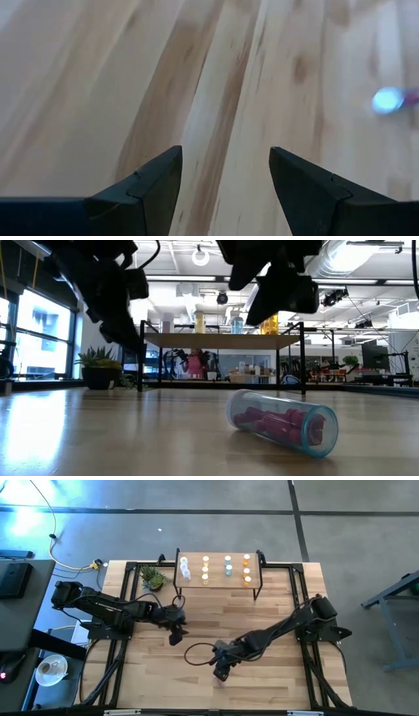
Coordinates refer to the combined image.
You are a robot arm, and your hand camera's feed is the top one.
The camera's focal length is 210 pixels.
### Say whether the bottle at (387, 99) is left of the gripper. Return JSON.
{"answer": false}

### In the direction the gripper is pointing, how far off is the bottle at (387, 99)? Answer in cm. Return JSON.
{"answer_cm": 14.1}

